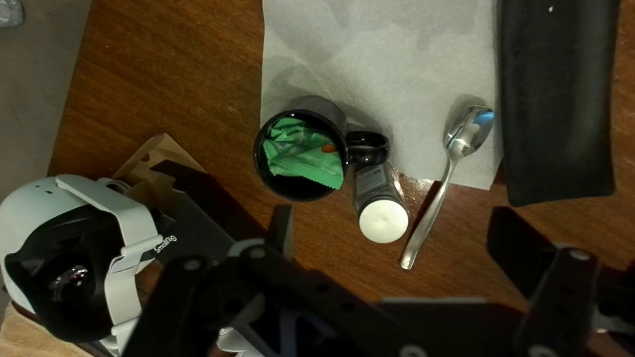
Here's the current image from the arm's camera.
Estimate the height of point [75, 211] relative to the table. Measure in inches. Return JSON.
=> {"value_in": 4}
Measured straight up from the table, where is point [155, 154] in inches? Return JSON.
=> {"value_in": 0}
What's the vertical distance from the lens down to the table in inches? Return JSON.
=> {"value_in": 15}
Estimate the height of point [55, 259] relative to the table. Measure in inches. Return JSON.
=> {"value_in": 4}
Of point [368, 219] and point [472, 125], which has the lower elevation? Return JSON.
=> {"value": "point [472, 125]"}
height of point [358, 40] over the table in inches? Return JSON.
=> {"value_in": 0}
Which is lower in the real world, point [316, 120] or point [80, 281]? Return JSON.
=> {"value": "point [316, 120]"}
